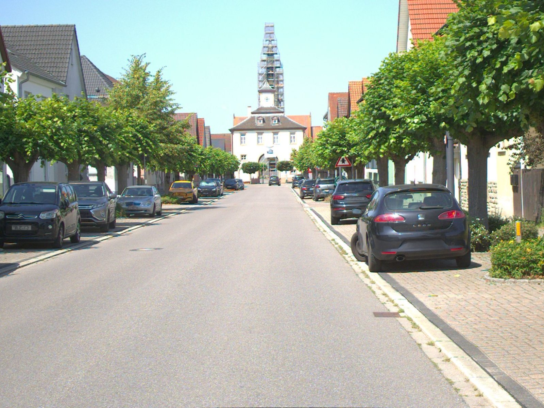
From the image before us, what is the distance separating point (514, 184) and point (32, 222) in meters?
16.3

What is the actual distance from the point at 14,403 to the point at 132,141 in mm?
41525

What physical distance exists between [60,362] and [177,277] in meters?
8.77

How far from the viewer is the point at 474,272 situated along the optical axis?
18829mm

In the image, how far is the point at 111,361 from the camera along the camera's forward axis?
10039 millimetres

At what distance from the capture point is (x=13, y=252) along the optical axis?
26.9m

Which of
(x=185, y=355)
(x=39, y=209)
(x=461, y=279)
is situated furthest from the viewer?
(x=39, y=209)

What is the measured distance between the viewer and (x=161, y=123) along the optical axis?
2248 inches

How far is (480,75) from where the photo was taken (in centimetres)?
1622

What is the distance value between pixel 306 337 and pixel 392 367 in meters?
1.86

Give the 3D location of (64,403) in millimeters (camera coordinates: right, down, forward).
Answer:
(-1451, 1385, 8167)

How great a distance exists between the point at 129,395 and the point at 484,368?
3.04 meters

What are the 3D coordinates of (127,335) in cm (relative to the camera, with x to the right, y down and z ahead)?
(-145, 131, 1168)

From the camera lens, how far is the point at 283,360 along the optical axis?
10.1 meters

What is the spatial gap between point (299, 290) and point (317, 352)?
228 inches

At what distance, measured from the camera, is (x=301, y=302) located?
14892 mm

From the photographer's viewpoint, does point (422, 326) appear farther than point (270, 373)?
Yes

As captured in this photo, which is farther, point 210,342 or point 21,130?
point 21,130

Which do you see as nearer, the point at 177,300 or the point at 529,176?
the point at 177,300

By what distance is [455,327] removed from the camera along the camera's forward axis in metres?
12.3

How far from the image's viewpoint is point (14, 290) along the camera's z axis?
17.6m

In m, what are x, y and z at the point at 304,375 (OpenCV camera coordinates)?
(0.26, 1.36, 9.29)

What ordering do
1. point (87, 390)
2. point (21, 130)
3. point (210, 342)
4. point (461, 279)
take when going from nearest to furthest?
point (87, 390), point (210, 342), point (461, 279), point (21, 130)
